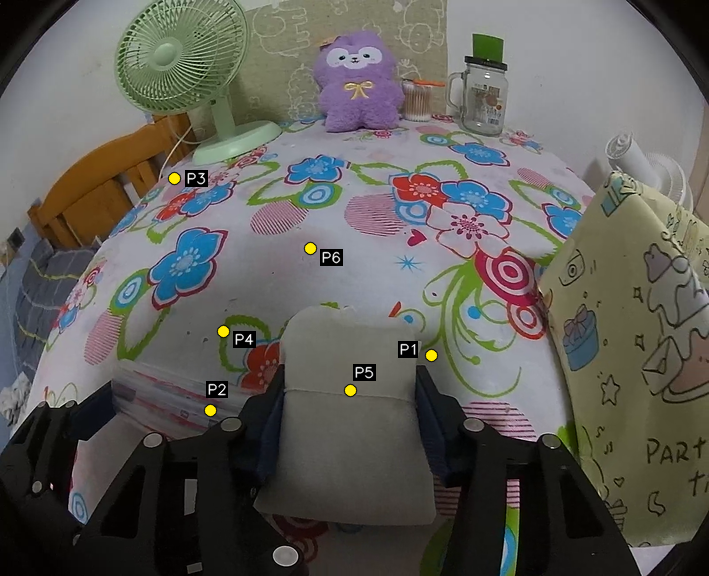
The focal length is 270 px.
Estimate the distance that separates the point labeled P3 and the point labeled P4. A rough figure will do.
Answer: 37cm
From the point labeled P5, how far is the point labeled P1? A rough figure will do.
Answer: 5cm
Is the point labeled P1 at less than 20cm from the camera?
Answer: yes
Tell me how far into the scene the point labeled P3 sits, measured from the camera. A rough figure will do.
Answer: 35cm
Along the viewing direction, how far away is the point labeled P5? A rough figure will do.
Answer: 10cm
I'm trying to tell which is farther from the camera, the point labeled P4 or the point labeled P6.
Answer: the point labeled P6
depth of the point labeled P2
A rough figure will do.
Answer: 11cm
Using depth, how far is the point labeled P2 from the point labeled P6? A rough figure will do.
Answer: 13cm
